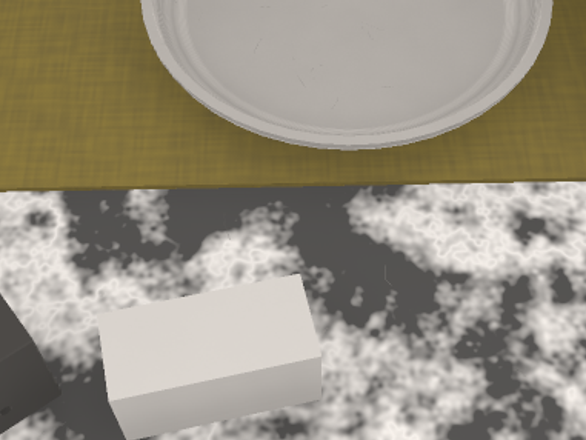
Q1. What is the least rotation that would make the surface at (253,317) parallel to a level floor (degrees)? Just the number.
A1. 0

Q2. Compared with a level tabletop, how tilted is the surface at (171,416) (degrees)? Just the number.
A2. 90

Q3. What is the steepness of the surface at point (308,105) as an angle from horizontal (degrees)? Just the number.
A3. 0

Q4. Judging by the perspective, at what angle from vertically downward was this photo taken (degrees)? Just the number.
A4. 34

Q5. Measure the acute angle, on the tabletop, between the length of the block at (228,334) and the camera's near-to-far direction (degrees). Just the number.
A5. 79

